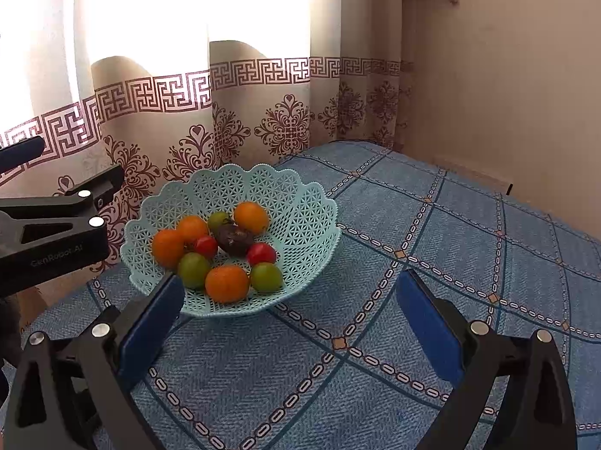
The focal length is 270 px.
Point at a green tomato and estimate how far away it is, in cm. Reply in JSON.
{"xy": [264, 277], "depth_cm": 22.5}
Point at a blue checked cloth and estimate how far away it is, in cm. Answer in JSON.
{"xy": [331, 371], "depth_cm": 17.5}
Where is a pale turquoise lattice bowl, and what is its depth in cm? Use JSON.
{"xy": [303, 233], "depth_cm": 29.0}
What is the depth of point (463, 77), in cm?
88.4
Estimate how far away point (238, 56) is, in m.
0.431
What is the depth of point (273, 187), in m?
0.332
